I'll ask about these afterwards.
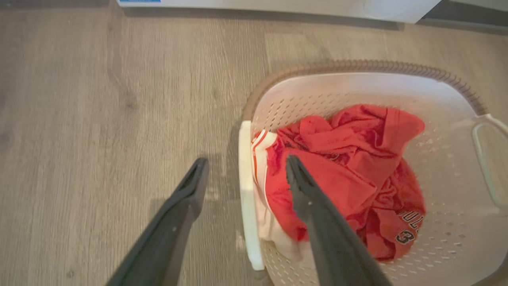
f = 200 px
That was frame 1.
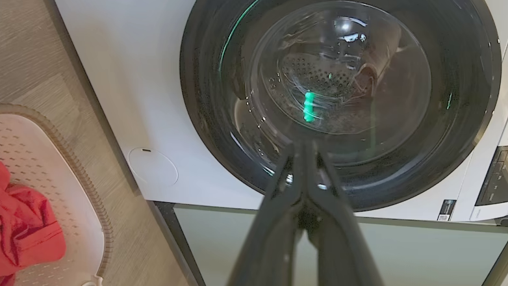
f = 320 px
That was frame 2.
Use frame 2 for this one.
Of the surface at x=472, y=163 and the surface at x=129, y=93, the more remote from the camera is the surface at x=129, y=93.
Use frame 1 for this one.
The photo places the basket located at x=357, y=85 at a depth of 24.2 cm.
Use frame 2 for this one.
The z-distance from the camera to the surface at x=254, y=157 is 58.4 cm.
